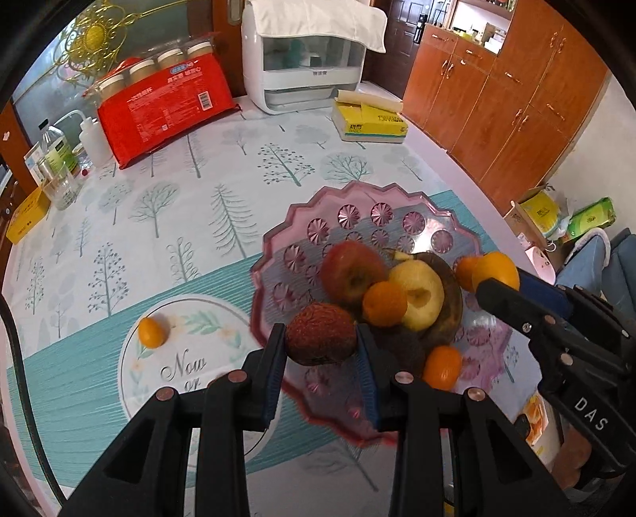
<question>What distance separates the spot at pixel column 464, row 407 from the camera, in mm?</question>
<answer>Approximately 59 mm.</answer>
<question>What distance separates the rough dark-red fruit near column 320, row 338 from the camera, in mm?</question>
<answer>Approximately 102 mm.</answer>
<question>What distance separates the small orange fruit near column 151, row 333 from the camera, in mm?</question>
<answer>Approximately 212 mm.</answer>
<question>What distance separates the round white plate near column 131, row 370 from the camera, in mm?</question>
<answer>Approximately 209 mm.</answer>
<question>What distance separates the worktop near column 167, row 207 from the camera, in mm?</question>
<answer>Approximately 319 mm.</answer>
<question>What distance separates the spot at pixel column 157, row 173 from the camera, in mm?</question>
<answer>Approximately 355 mm.</answer>
